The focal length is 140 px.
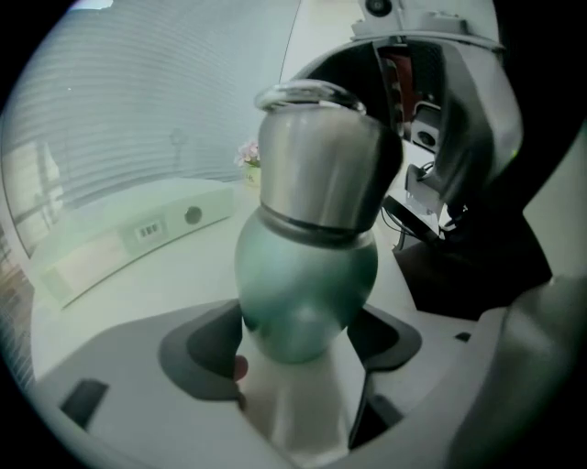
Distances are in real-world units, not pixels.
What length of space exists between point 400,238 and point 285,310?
0.77 m

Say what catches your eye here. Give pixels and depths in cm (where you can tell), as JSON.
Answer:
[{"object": "steel lid", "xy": [316, 165]}, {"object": "travel cup", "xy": [307, 285], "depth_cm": 5.9}]

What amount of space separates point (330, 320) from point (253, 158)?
0.53m

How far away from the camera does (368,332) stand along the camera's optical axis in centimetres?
7.9

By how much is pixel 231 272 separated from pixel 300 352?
0.11 m

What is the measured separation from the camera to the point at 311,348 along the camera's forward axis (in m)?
0.09

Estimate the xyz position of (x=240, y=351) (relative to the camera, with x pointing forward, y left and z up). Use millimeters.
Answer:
(80, 40, -88)

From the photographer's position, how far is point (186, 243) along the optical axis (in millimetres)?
169

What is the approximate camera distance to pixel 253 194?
43.3cm

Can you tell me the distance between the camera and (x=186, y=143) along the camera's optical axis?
32.5cm

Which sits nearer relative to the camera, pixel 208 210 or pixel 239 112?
pixel 208 210

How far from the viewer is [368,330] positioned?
0.08 m

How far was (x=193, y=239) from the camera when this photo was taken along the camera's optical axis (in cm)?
17.9

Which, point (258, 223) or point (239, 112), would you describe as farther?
point (239, 112)

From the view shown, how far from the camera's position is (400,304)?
0.440 feet

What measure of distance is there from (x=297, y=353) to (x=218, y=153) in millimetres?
635

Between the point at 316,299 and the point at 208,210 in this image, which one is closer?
the point at 316,299

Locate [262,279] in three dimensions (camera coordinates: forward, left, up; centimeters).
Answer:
(6.4, 1.5, -2.2)
